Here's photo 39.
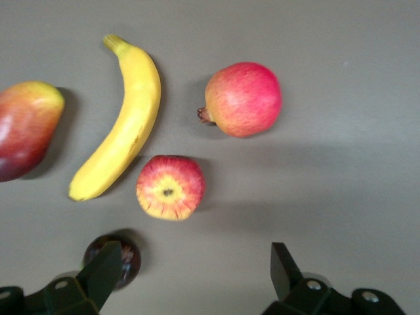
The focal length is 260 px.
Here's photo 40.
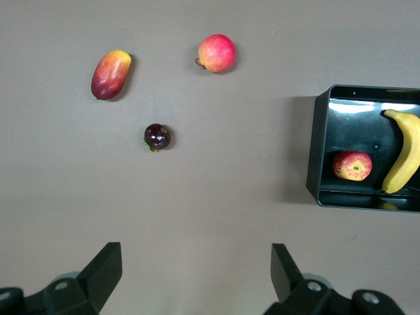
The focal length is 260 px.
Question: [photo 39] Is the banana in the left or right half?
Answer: left

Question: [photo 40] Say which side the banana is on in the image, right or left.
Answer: right

